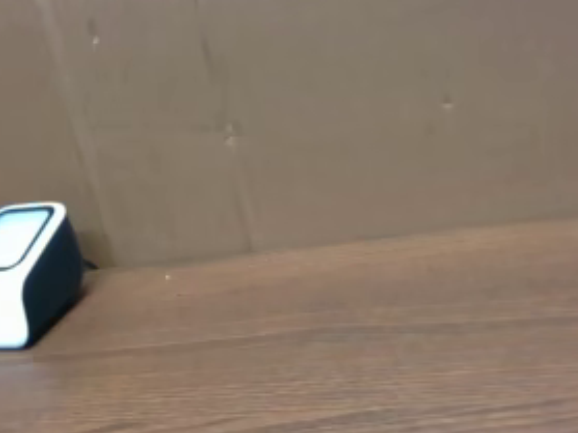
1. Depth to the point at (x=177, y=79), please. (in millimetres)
about 611 millimetres
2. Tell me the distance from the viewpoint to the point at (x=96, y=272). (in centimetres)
about 68.7 centimetres
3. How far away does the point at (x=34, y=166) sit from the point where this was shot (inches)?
about 26.3 inches
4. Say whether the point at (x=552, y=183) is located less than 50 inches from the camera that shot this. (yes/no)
yes
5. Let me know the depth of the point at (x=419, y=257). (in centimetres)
about 58.2 centimetres
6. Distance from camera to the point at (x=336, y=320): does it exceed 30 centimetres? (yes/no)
yes
